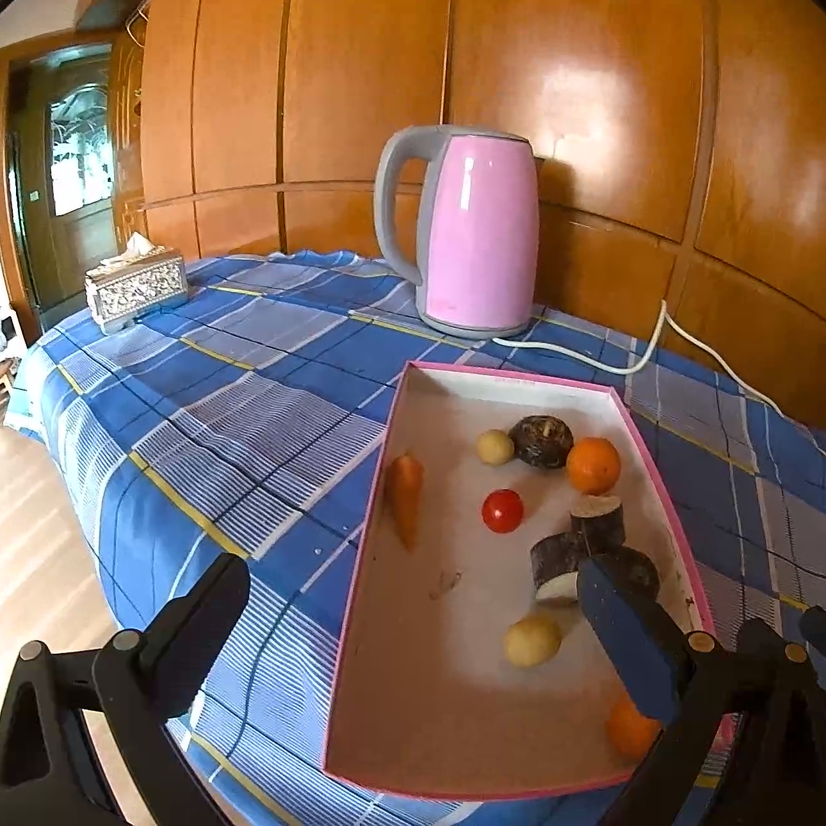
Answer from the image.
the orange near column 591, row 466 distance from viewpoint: 23.8 centimetres
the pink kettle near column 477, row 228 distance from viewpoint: 36.6 centimetres
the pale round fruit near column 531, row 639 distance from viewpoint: 15.6 centimetres
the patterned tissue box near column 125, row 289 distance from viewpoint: 45.6 centimetres
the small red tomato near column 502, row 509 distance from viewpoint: 22.0 centimetres
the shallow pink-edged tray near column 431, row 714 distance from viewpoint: 14.6 centimetres
